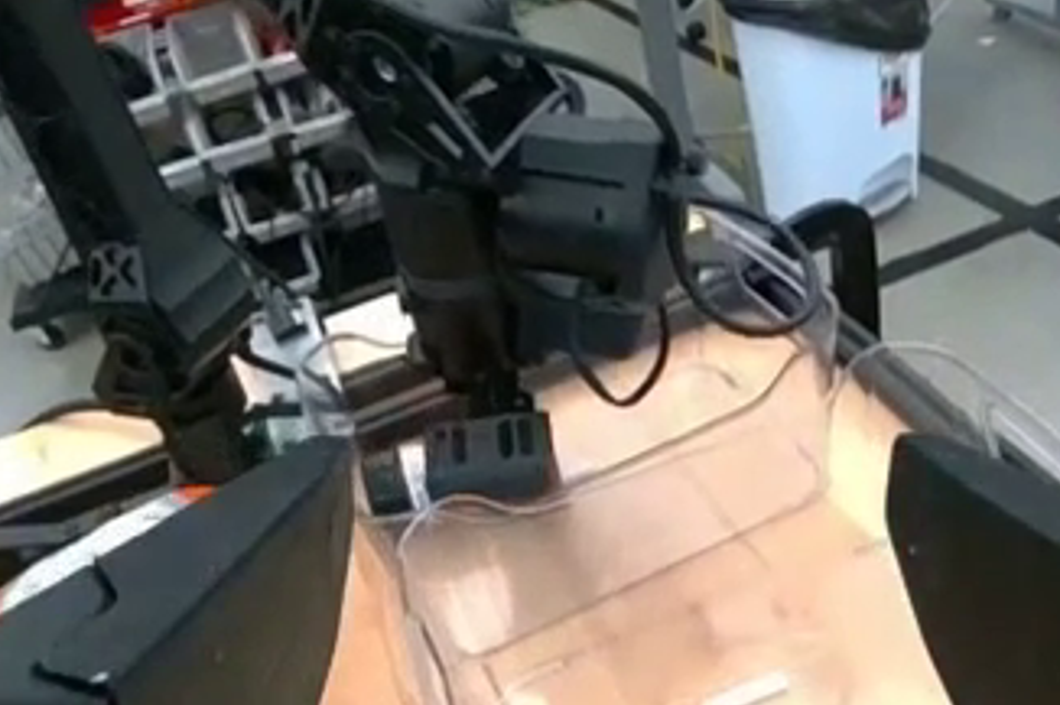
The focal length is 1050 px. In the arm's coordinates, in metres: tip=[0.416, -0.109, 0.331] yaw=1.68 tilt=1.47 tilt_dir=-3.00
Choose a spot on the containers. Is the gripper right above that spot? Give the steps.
Containers: at (658, 631)
Going straight down, the gripper lands: below the picture
Gap right in the picture ~ -0.018 m
Gap up in the picture ~ 0.283 m
Picture right, in the arm's axes = (cos(yaw), sin(yaw)) = (cos(1.68), sin(1.68)) = (-0.109, 0.994)
Picture up, in the arm's axes = (-sin(yaw), cos(yaw)) = (-0.994, -0.109)
Move = gap right * picture right + gap up * picture up = -0.018 * (-0.109, 0.994) + 0.283 * (-0.994, -0.109) = (-0.279, -0.049) m
New position = tip + move = (0.416, -0.109) + (-0.279, -0.049) = (0.137, -0.158) m
Distance to move = sqrt((-0.279)**2 + (-0.049)**2) = 0.283 m
Lined up (within 0.02 m)? 0.283 >= 0.02, so no
